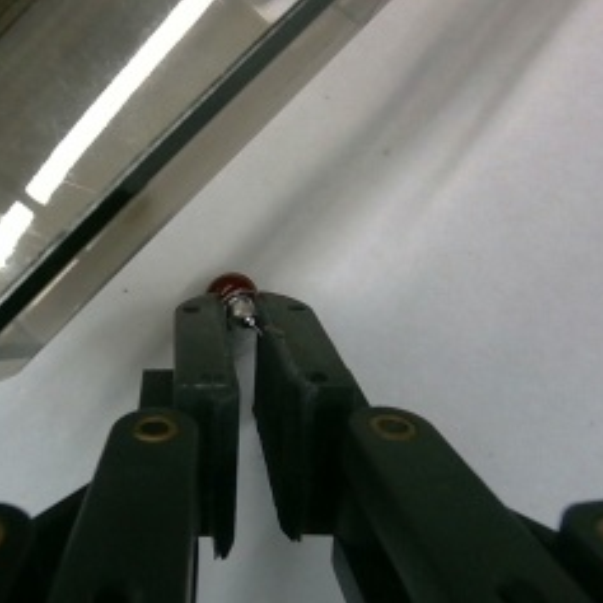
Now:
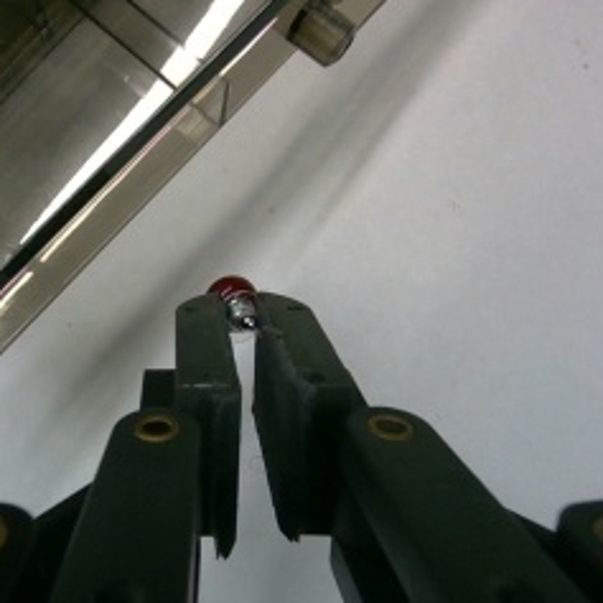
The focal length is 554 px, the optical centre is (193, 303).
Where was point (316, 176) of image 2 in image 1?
[446, 110]
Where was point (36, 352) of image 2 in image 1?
[82, 324]
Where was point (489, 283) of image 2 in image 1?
out of view
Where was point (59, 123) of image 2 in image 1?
[112, 27]
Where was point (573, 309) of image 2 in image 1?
out of view
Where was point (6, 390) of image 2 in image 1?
[44, 371]
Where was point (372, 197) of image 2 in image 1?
[517, 139]
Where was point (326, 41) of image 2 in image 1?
out of view
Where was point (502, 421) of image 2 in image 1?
out of view
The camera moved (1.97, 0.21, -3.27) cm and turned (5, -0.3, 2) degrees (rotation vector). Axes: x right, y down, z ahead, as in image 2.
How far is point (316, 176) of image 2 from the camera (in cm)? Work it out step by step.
Same point in image 1: (446, 110)
Lens distortion: small
With the camera's turn undone = (446, 110) rotated by (-5, 0.3, -2) degrees = (437, 154)
Parallax in x = 437 - 316 = 121 px
Pixels from centre = 437 - 193 = 244 px
Depth = (focal length × move right - pixels from centre × move ahead) / parallax = (554 × 1.97 - 244 × (-3.27)) / 121 = (1091.38 - (-797.88)) / 121 = 1889.26 / 121 = 15.6 cm
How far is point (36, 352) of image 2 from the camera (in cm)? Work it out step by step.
Same point in image 1: (82, 324)
Lens distortion: small
With the camera's turn undone = (82, 324) rotated by (-5, 0.3, -2) degrees = (86, 376)
Parallax in x = 86 - 36 = 50 px
Pixels from centre = 86 - 193 = -107 px
Depth = (focal length × move right - pixels from centre × move ahead) / parallax = (554 × 1.97 - (-107) × (-3.27)) / 50 = (1091.38 - 349.89) / 50 = 741.49 / 50 = 14.8 cm
